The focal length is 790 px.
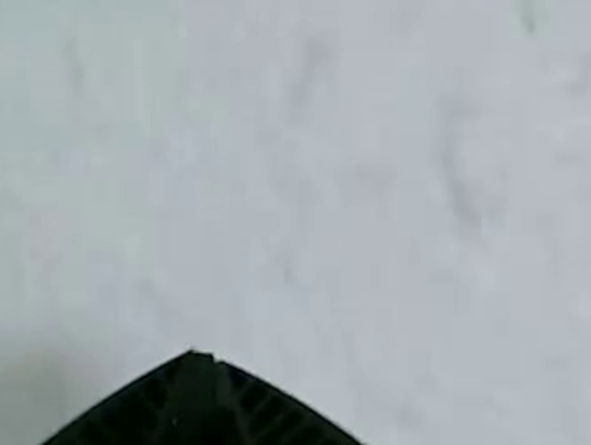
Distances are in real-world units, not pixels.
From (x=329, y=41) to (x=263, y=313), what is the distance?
7.3 centimetres

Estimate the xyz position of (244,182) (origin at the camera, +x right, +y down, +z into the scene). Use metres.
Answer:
(-0.012, -0.009, 0.186)

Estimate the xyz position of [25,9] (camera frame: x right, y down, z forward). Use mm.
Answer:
(-69, -54, 203)

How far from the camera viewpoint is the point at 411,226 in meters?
0.183

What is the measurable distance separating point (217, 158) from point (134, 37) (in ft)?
0.132

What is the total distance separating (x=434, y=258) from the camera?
0.592 ft

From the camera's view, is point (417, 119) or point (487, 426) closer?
point (487, 426)

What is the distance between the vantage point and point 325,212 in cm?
18.3

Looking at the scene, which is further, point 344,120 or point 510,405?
point 344,120

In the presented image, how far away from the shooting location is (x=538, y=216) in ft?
0.609

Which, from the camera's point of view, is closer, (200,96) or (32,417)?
(32,417)

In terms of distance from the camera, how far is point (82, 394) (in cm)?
16.5

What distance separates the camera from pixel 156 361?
0.169m

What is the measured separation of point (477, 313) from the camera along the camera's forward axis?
0.176m

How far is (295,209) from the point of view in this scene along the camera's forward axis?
184mm

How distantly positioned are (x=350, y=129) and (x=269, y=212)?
29mm

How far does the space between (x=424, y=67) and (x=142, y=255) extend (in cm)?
8.3

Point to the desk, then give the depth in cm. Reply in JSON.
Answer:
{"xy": [399, 159], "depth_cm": 19.0}
